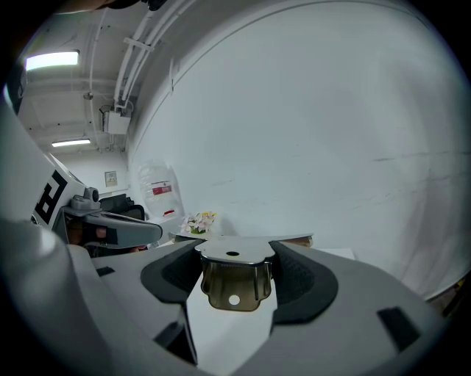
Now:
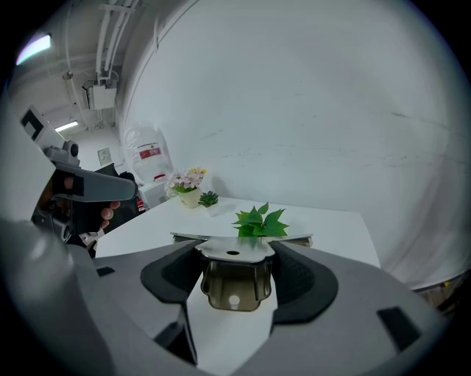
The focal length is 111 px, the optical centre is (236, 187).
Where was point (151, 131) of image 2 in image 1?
[164, 169]
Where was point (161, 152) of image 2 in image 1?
[172, 189]
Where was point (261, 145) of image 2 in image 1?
[265, 196]
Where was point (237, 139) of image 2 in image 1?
[245, 190]
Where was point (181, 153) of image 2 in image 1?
[192, 194]
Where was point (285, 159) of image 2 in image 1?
[286, 208]
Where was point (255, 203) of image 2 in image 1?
hidden
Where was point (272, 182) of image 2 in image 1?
[275, 226]
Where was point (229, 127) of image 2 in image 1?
[238, 179]
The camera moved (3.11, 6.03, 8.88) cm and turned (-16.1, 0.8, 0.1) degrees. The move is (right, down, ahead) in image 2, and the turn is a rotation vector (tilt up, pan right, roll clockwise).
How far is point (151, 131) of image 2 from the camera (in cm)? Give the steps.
In image 1: (164, 169)
Lens distortion: too large to triangulate
Depth ~ 71.8 cm
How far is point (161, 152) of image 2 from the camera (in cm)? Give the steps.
In image 1: (172, 189)
Lens distortion: too large to triangulate
Depth ~ 80.6 cm
